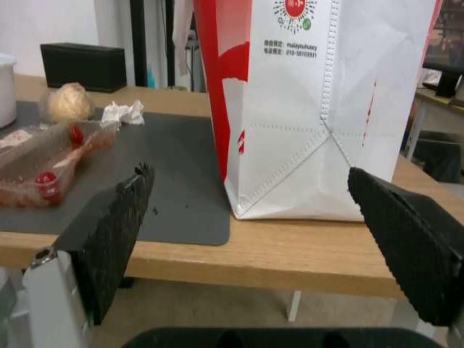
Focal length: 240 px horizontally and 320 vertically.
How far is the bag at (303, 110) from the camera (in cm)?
29.2
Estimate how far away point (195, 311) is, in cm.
109.8
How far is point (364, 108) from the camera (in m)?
0.27
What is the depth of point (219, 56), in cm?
28.1
